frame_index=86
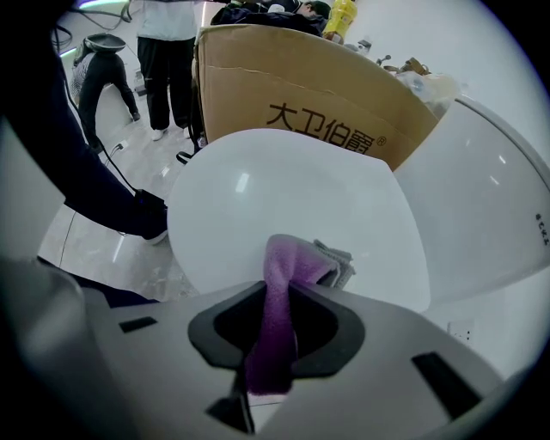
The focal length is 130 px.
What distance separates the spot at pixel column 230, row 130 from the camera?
About 36.9 centimetres from the camera.

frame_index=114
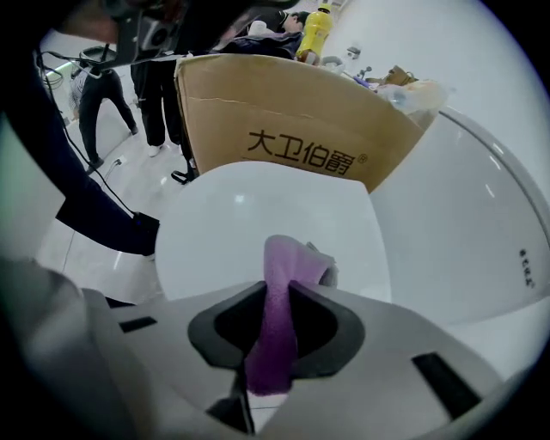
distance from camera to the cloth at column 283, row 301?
It's 9.7 centimetres away.

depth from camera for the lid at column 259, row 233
Estimated at 22.8 centimetres.

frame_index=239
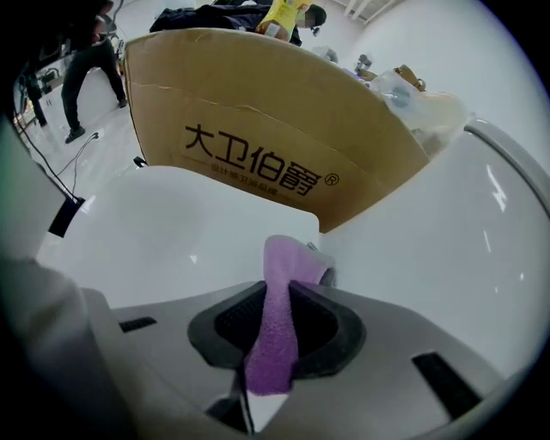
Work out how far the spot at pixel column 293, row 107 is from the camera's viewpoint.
17.7 centimetres or so.

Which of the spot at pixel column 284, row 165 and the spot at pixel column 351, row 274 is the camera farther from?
The spot at pixel column 284, row 165.

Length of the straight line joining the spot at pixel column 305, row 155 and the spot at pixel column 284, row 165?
Best guess: 5.2 centimetres.

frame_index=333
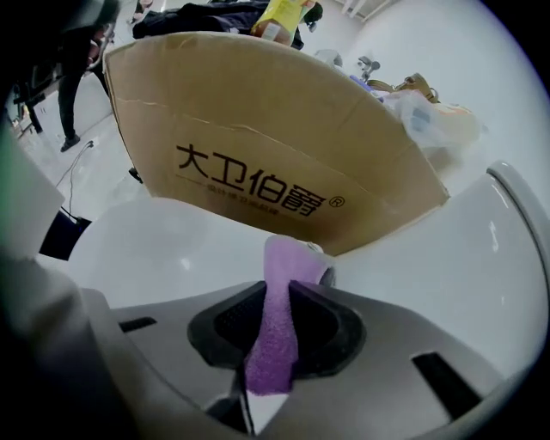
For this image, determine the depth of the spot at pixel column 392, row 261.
Approximately 13.2 centimetres.

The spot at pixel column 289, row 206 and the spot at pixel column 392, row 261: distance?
Best guess: 22.5 centimetres.

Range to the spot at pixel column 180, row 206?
Looks like 18.4 centimetres.

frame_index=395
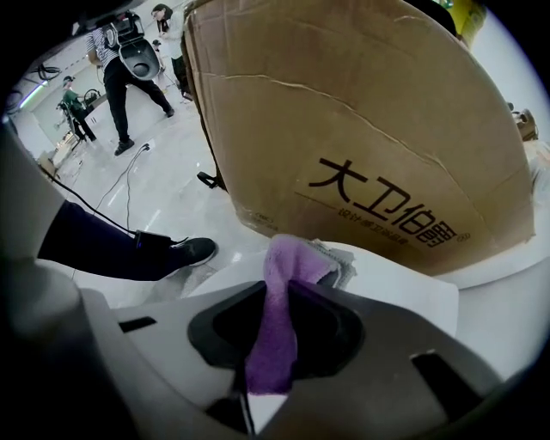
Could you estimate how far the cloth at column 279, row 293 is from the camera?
9.8 centimetres, roughly.

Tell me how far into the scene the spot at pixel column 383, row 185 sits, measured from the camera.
I'd say 16.1 centimetres.

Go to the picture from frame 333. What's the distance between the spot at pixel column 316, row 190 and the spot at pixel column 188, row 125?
Estimated: 27.3 centimetres.

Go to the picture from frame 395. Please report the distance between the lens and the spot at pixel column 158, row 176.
68.2 centimetres from the camera.

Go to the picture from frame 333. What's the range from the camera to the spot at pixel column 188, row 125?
That's 17.5 centimetres.

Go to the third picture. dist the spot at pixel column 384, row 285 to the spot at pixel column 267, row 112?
About 30.7 centimetres, straight-line.

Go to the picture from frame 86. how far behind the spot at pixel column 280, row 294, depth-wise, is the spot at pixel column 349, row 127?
21.0 centimetres behind.

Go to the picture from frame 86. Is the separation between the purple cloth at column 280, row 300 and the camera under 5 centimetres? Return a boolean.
false

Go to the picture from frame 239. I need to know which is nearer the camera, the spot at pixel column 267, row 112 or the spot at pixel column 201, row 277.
Going with the spot at pixel column 201, row 277.

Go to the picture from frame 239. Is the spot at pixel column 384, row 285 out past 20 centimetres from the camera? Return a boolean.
false

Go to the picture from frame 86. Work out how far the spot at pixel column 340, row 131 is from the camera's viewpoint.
Around 32.6 centimetres.

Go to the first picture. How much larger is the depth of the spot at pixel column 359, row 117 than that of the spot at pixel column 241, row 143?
About 5.6 centimetres further away.

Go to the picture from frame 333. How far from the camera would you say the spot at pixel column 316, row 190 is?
Maybe 25.6 centimetres.

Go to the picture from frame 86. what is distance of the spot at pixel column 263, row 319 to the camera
Approximately 9.3 centimetres.

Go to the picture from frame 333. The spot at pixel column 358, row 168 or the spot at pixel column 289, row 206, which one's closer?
That's the spot at pixel column 358, row 168.

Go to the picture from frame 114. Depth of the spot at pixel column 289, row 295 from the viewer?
Roughly 9.9 centimetres.

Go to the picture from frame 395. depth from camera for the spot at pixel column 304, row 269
Estimated at 11.5 centimetres.

